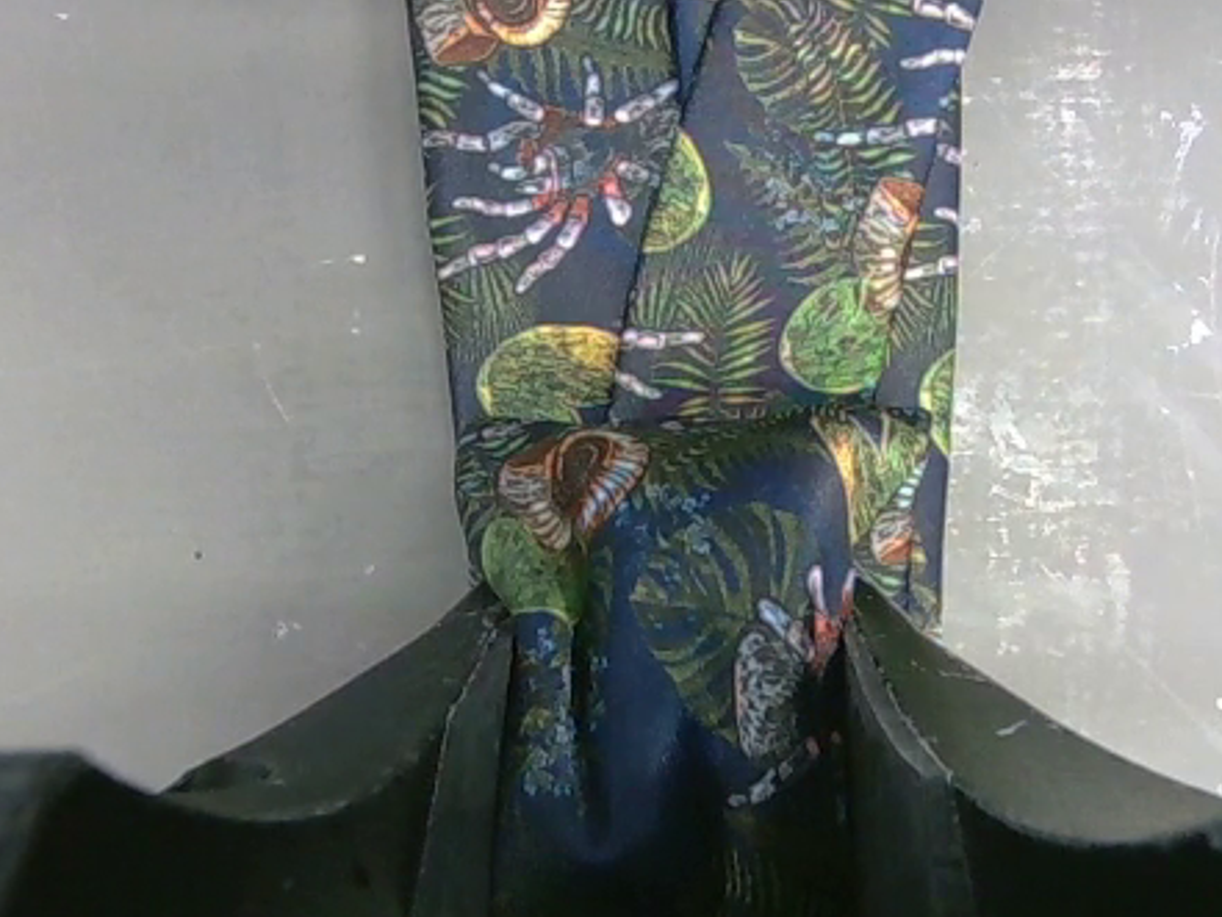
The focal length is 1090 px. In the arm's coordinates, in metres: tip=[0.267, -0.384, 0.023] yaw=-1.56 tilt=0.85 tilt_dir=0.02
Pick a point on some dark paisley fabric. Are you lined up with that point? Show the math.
Dark paisley fabric: pixel (694, 59)
Where the gripper would land if it went straight down: (680, 573)
Error right in the image ≈ 0.002 m
Error up in the image ≈ 0.068 m
Image right, in the arm's axes = (cos(yaw), sin(yaw)) = (cos(-1.56), sin(-1.56)) = (0.011, -1.000)
Image up, in the arm's axes = (-sin(yaw), cos(yaw)) = (1.000, 0.011)
Move = error right × image right + error up × image up = 0.002 × (0.011, -1.000) + 0.068 × (1.000, 0.011) = (0.068, -0.001) m
Goal = tip + move = (0.267, -0.384) + (0.068, -0.001) = (0.335, -0.385) m
Distance to move = √(0.068² + (-0.001)²) = 0.068 m
Lined up (within 0.02 m)? 0.068 ≥ 0.02, so no
